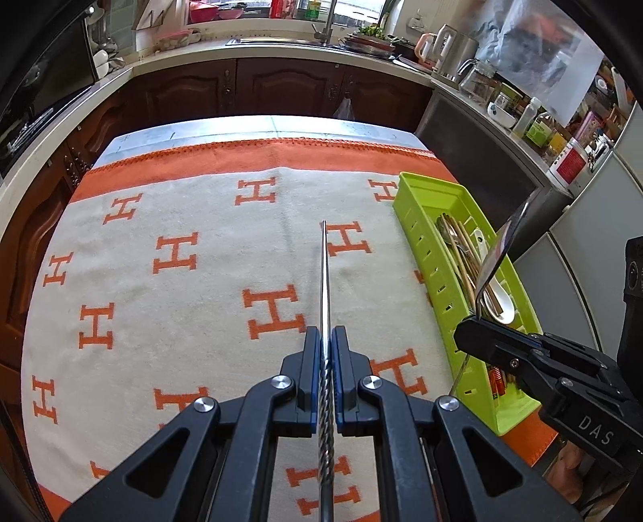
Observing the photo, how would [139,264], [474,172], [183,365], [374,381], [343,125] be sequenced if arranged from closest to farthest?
[374,381]
[183,365]
[139,264]
[343,125]
[474,172]

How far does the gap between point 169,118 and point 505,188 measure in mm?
1087

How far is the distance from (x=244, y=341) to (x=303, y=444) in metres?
0.091

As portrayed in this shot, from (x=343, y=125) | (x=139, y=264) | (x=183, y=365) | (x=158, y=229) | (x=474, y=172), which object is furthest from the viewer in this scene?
(x=474, y=172)

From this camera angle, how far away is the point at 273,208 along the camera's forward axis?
0.850 feet

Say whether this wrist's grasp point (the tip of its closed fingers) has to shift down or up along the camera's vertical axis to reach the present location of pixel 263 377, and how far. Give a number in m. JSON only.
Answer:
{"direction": "down", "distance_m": 0.043}

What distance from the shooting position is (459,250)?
268 millimetres

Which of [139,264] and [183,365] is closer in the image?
[183,365]

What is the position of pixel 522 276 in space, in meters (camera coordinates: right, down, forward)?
(0.591, 0.010, 0.546)

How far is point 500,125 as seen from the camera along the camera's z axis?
1.733 feet

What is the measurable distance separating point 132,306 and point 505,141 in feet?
2.883

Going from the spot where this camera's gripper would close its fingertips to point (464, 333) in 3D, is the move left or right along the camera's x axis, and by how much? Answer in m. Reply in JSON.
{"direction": "right", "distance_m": 0.078}

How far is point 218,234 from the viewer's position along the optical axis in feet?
0.749

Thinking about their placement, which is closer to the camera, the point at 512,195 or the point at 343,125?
the point at 343,125

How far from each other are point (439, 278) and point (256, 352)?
176 millimetres

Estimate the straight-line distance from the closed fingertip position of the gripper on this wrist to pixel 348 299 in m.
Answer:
0.091

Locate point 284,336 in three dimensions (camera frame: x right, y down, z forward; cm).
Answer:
(-2.8, 5.0, 18.9)

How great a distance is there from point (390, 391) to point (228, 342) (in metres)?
0.142

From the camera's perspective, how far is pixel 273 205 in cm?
26.1

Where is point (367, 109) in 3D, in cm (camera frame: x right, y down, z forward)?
(17.8, -62.1, 78.1)

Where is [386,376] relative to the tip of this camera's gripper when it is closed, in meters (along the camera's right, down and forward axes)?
(0.054, 0.050, 0.055)

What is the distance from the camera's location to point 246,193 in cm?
26.5

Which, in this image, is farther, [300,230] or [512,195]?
[512,195]

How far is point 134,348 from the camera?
154mm

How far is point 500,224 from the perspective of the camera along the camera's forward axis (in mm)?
594

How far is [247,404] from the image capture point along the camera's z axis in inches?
2.62

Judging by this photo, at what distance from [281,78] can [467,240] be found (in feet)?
2.449
